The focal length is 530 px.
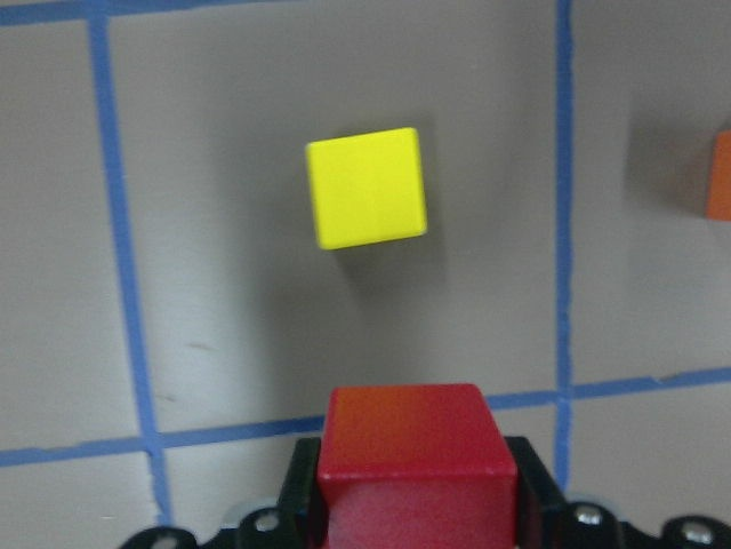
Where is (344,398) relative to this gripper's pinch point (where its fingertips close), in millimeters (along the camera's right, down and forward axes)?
(-20, -20, 3)

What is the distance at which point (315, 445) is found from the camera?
0.152 meters

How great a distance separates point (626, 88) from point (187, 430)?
12.28 inches

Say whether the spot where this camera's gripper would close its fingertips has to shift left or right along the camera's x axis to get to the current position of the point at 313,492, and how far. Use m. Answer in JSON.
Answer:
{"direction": "left", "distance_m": 0.026}

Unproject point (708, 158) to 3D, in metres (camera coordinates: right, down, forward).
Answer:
(0.192, -0.067, 0.297)

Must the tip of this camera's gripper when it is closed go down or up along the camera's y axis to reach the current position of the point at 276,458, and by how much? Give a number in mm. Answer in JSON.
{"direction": "down", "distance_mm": 49}

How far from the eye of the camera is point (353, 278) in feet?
0.977

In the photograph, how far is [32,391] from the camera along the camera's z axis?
0.979 feet

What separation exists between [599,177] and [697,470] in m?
0.194

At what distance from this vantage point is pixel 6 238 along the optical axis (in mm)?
284

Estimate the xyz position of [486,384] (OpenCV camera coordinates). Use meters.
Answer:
(0.069, 0.064, 0.311)

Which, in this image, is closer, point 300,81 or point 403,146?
point 403,146

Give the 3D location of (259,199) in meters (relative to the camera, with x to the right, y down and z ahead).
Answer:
(-0.059, -0.042, 0.288)

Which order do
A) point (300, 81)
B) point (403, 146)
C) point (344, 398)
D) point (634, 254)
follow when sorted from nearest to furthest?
point (344, 398) → point (403, 146) → point (300, 81) → point (634, 254)

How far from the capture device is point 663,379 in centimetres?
31.7

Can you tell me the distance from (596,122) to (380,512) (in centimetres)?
24.8

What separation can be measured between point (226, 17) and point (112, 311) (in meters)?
0.169

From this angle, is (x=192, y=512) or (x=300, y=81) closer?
(x=300, y=81)

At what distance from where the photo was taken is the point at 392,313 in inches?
11.89

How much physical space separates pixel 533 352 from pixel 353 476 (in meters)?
0.209

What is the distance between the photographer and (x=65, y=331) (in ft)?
0.964

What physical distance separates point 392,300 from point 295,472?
17.3cm

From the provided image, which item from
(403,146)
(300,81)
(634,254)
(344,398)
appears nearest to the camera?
(344,398)

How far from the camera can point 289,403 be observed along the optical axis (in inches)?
12.09

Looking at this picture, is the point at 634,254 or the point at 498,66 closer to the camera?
the point at 498,66

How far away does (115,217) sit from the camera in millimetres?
286

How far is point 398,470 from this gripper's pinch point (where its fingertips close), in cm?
3.4
